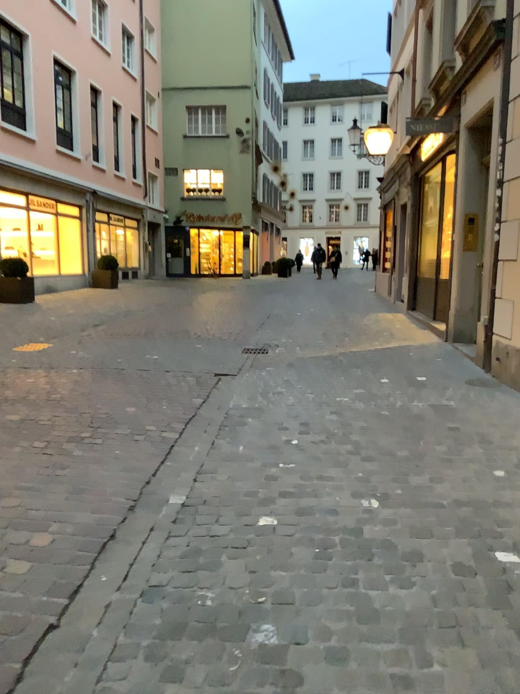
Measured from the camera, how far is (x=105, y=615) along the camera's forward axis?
2.01 m

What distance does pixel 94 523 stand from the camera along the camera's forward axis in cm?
264

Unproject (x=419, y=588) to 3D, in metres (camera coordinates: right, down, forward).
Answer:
(0.60, 0.93, 2.14)

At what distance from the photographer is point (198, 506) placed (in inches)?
112

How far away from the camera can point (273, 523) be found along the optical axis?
105 inches

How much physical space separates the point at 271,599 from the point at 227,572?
25 centimetres

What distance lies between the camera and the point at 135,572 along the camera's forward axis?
2268 millimetres

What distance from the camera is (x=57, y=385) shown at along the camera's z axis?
4.86 meters

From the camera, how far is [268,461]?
11.3 ft

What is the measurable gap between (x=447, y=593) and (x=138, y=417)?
265cm

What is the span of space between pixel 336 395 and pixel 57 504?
2642 mm

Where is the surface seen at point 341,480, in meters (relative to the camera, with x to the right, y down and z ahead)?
(0.45, 0.77, 3.15)

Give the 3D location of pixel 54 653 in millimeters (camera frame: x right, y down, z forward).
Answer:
(-652, 999, 1820)

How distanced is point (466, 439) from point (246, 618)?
2279mm

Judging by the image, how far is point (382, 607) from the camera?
2029 mm

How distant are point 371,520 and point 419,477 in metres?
0.61

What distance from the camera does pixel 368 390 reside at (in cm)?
499
